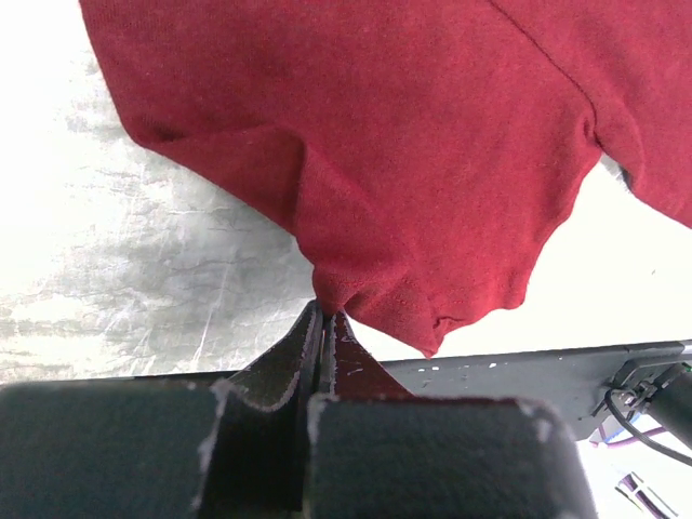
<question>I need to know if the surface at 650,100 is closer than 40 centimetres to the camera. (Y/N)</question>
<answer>Y</answer>
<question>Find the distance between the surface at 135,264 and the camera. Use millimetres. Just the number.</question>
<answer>136</answer>
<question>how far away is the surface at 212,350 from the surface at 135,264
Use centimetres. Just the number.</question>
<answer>5.1</answer>
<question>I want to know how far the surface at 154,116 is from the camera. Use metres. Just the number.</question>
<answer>0.114</answer>
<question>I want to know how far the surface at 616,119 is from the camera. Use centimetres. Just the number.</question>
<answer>18.7</answer>
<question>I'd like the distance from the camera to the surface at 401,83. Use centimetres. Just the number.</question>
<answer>14.2</answer>
